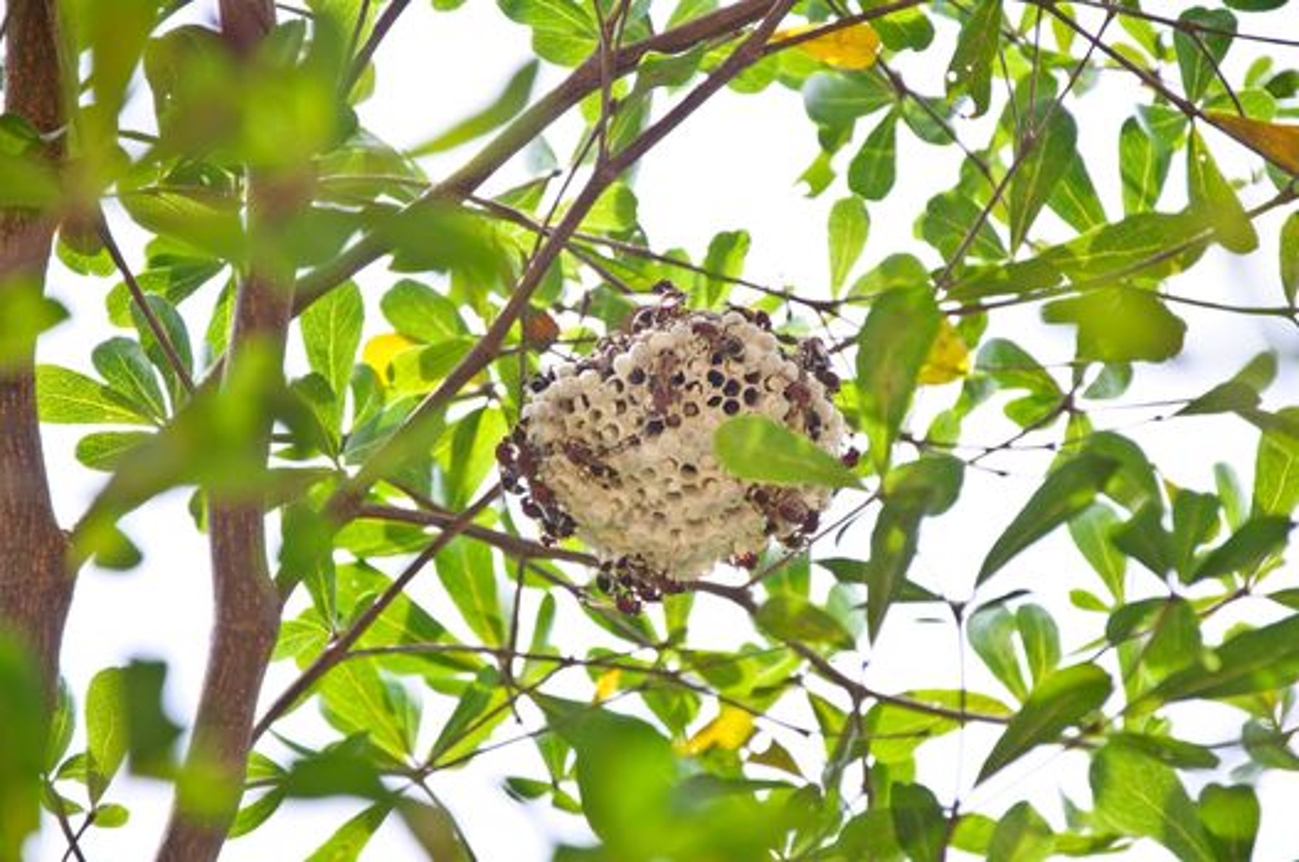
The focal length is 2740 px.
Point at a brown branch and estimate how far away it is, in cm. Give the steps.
Pixel: (368, 616)
Edge pixels: (252, 737), (499, 486)
Span in the image = √((499 − 252)² + (737 − 486)²) = 352 px
Real span ≈ 13.4 cm
Depth = focal length × real span / span in the image = 2740 × 13.4 / 352 = 104.3 cm
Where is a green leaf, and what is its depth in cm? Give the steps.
Pixel: (893, 363)
Edge pixels: (876, 466), (910, 289)
Span in the image = √((910 − 876)² + (466 − 289)²) = 180 px
Real span ≈ 5.1 cm
Depth = focal length × real span / span in the image = 2740 × 5.1 / 180 = 77.6 cm
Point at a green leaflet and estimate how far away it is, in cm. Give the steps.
Pixel: (777, 454)
Edge pixels: (713, 434), (859, 483)
Span in the image = √((859 − 713)² + (483 − 434)²) = 154 px
Real span ≈ 4.4 cm
Depth = focal length × real span / span in the image = 2740 × 4.4 / 154 = 78.3 cm
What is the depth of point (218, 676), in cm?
96.9
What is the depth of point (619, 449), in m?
0.992
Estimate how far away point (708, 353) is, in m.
0.994
